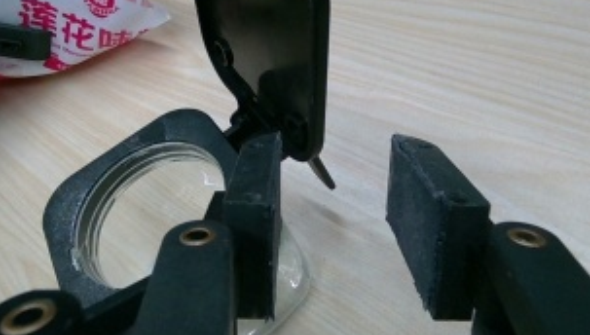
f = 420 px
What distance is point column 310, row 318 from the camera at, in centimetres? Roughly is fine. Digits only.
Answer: 20
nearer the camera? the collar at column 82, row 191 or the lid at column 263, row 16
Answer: lid
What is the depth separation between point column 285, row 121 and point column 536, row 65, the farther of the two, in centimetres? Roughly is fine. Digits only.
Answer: 11
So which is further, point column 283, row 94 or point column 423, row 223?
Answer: point column 283, row 94
